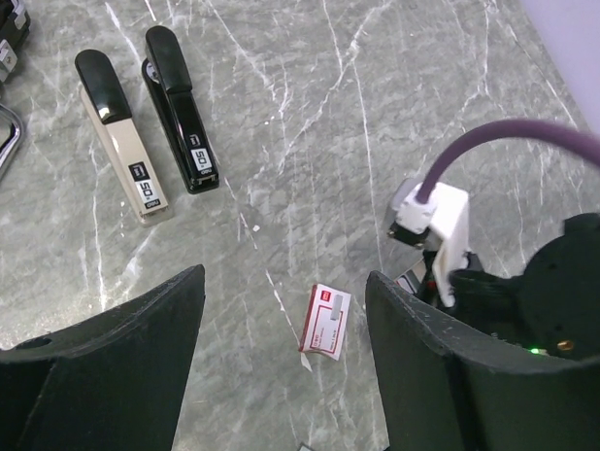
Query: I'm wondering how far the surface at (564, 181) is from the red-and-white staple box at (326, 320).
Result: 17.5 inches.
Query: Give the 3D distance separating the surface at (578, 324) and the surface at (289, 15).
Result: 18.0 inches.
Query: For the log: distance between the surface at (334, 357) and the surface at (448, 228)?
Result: 7.8 inches.
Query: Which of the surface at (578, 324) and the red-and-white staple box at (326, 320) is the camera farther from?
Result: The red-and-white staple box at (326, 320).
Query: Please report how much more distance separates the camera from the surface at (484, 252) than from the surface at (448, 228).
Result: 9.8 inches.
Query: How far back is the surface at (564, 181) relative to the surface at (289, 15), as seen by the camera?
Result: 3.6 inches.
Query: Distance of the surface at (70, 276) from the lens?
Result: 12.7 inches.
